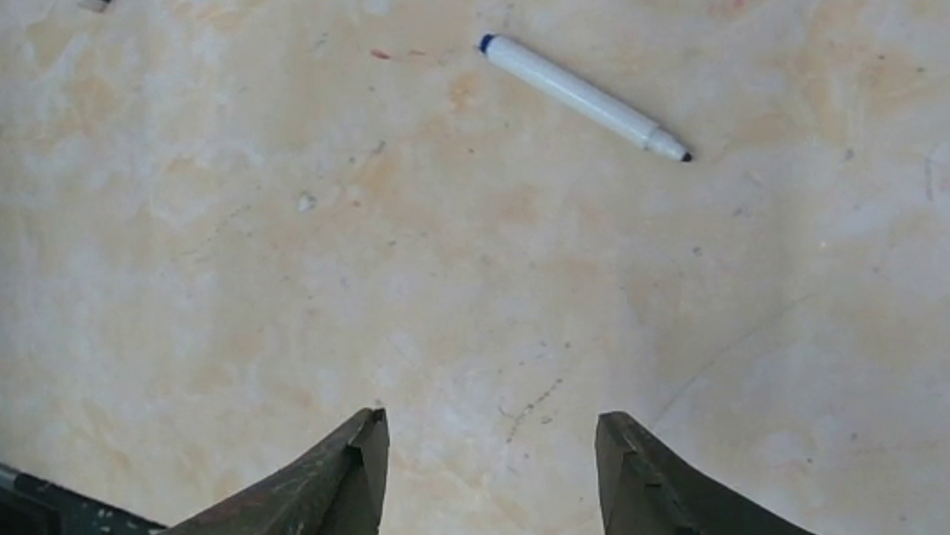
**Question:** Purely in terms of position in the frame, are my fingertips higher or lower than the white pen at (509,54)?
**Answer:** Lower.

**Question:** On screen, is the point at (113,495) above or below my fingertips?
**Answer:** Below.

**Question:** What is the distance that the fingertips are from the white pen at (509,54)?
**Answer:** 14.6 cm.

